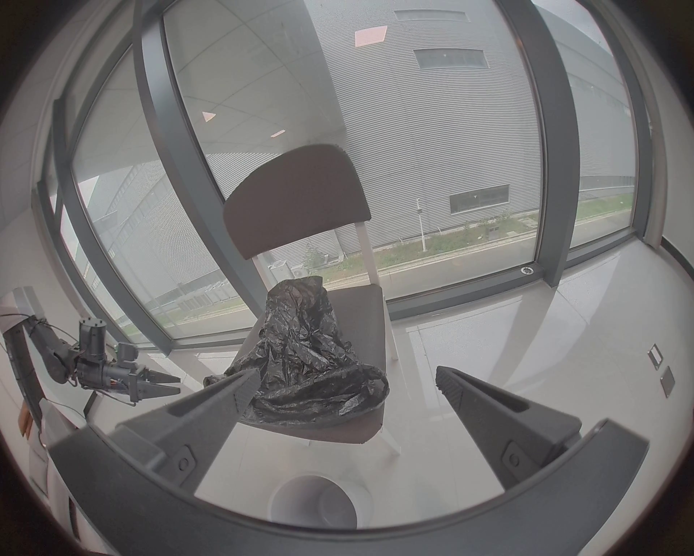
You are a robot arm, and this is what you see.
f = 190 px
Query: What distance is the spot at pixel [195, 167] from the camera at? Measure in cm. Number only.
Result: 52.3
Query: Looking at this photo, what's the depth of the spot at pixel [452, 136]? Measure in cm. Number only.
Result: 46.8
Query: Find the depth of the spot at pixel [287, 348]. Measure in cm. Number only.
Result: 31.5
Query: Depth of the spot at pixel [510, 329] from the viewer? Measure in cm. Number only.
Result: 54.1
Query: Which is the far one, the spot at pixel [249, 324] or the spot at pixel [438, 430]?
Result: spot at pixel [249, 324]
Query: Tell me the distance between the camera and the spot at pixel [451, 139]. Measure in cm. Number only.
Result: 47.4
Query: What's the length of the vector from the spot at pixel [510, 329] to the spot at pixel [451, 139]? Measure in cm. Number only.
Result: 70.1
